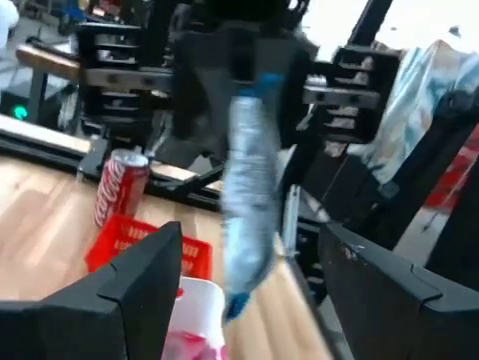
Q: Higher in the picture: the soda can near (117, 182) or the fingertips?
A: The soda can near (117, 182)
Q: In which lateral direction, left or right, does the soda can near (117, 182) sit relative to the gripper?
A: Left
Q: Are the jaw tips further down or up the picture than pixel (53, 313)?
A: Up
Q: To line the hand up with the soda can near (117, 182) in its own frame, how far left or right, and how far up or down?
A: 16.7 centimeters left; 10.4 centimeters down
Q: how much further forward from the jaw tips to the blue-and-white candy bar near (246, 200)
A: 2.9 centimeters
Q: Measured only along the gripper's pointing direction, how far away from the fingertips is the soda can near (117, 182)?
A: 34.3 centimeters
